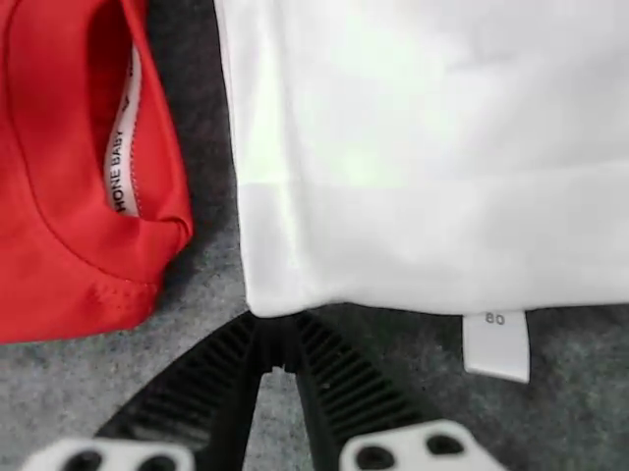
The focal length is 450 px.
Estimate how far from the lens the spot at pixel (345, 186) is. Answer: Somewhere near 5.0 inches.
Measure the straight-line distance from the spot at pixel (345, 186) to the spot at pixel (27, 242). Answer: Somewhere around 3.7 inches.
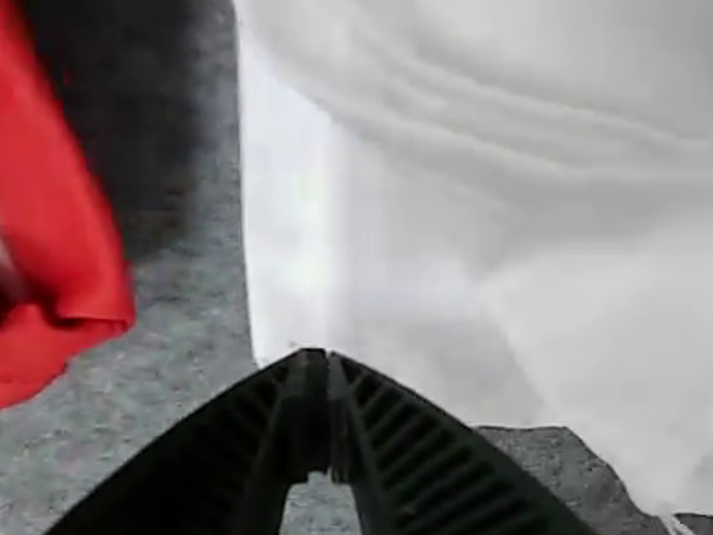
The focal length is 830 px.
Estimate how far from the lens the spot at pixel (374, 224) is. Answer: Somewhere near 5.5 inches.
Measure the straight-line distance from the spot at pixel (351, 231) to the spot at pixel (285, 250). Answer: Somewhere around 0.5 inches.
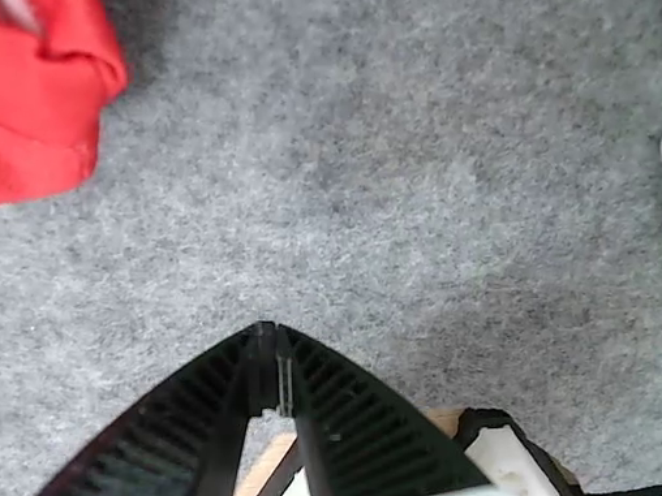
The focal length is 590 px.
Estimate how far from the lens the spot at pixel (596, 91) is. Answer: Somewhere near 5.6 inches.
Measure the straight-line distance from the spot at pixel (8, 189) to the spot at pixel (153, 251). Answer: Somewhere around 1.8 inches.
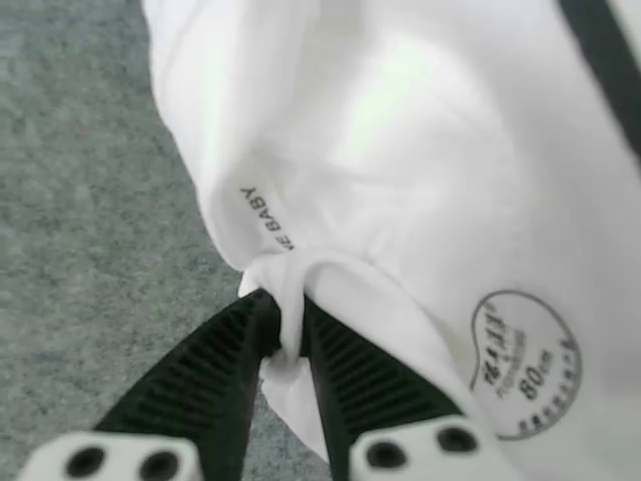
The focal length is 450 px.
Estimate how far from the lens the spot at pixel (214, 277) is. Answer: Somewhere near 4.5 inches.
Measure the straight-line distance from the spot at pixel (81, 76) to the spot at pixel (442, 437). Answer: Somewhere around 3.9 inches.
